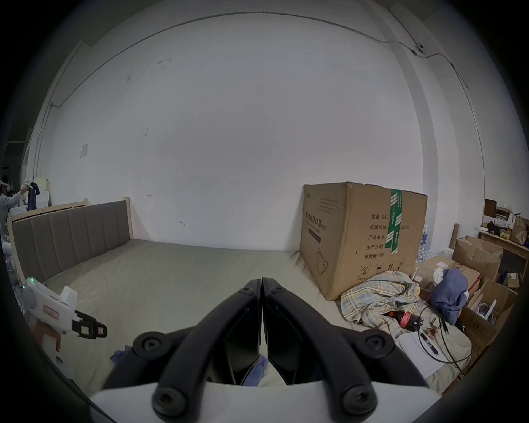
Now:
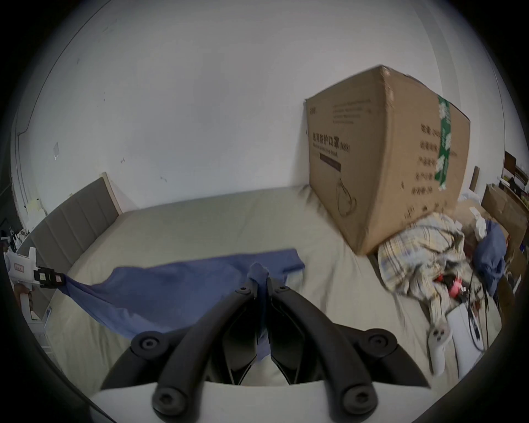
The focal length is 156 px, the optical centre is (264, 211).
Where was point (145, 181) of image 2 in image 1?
[164, 220]
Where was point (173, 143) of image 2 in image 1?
[198, 198]
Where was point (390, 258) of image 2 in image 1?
[348, 300]
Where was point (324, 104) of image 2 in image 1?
[315, 194]
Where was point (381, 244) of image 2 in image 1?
[343, 292]
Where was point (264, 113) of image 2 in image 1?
[272, 191]
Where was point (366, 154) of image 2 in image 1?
[334, 234]
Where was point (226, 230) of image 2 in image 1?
[233, 275]
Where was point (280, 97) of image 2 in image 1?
[285, 181]
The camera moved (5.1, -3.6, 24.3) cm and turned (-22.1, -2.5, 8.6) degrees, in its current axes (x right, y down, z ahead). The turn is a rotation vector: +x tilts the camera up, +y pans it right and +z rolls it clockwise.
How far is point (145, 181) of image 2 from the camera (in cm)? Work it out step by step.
In image 1: (164, 220)
Lens distortion: too large to triangulate
Depth by eye ~ 87.3 cm
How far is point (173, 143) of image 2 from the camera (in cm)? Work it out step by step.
In image 1: (198, 198)
Lens distortion: too large to triangulate
Depth by eye ~ 77.2 cm
